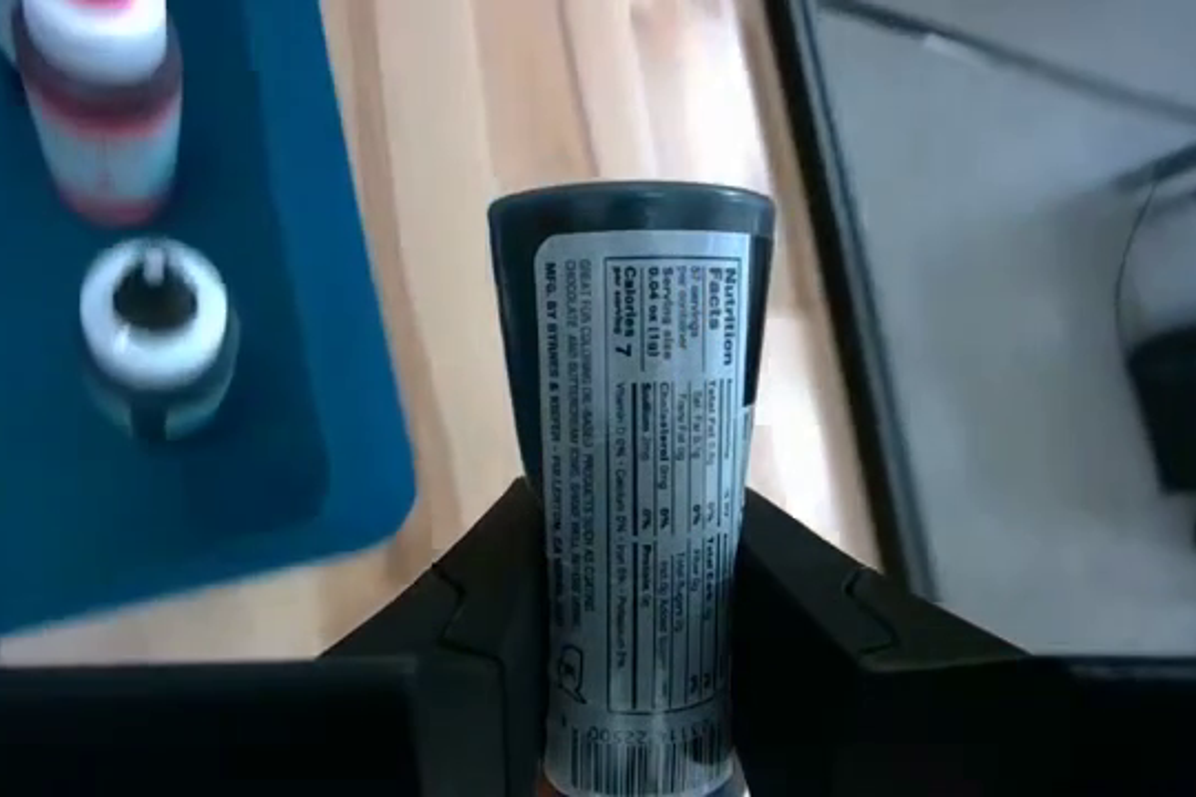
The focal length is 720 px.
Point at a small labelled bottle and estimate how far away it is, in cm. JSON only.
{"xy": [98, 45], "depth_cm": 15.6}
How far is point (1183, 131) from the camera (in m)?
2.813
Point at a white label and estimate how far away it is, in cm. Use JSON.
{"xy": [645, 412], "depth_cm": 7.3}
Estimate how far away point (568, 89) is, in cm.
33.3
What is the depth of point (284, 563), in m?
0.183
